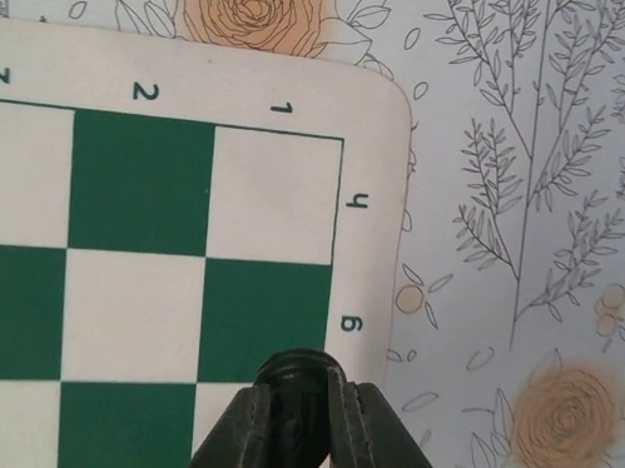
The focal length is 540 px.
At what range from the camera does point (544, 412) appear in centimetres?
18.9

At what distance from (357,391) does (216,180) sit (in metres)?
0.081

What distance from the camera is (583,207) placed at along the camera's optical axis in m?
0.183

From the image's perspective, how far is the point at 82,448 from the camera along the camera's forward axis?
0.493 feet

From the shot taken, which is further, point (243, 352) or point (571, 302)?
point (571, 302)

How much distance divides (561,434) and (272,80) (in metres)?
0.157

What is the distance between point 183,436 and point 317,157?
9.1 cm

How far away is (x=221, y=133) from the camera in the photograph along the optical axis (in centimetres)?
14.9

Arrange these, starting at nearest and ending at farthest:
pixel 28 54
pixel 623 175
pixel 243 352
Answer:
pixel 28 54, pixel 243 352, pixel 623 175

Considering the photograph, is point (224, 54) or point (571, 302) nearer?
point (224, 54)

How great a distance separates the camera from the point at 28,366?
0.472 ft

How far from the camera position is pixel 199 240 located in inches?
5.96

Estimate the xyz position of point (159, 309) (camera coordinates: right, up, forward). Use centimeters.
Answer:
(-4.3, -2.1, 15.1)

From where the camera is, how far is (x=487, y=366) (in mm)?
181

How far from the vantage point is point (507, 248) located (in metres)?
0.178

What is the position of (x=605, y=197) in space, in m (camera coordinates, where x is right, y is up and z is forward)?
(0.100, 0.013, 0.185)

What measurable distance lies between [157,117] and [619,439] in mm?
195

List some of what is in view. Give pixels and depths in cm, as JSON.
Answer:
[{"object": "board", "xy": [54, 258], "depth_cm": 14.2}]
